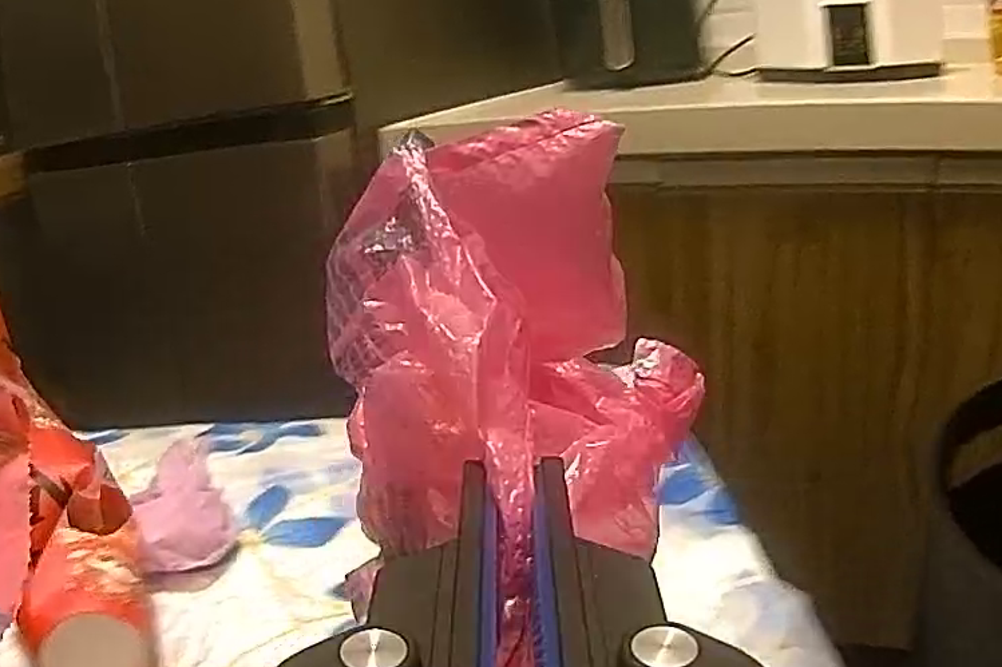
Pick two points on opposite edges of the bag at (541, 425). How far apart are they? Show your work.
Real size ≈ 6.2 cm
Edges: (360, 457), (700, 398)
Size in the image = √((700 − 360)² + (457 − 398)²) = 345 px
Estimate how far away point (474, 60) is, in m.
1.205
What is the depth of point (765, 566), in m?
0.370
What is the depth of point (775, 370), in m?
0.897
